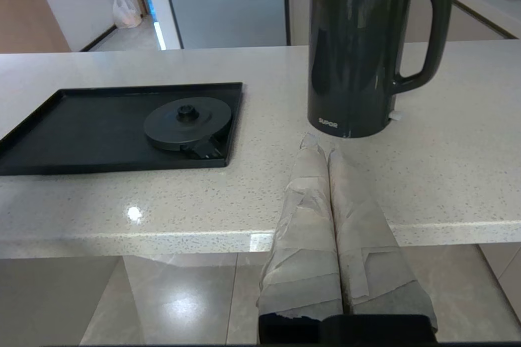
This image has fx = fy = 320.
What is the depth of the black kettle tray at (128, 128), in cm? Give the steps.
True size ~ 33.6 cm
Endpoints: (8, 133), (235, 125)
Apparent size = sqrt((235 - 8)**2 + (133 - 125)**2) = 227 px
Depth = focal length * true size / apparent size = 320 * 33.6 / 227 = 47.4 cm
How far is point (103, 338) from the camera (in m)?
1.153
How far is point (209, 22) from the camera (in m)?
1.635
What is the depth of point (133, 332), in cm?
117.0
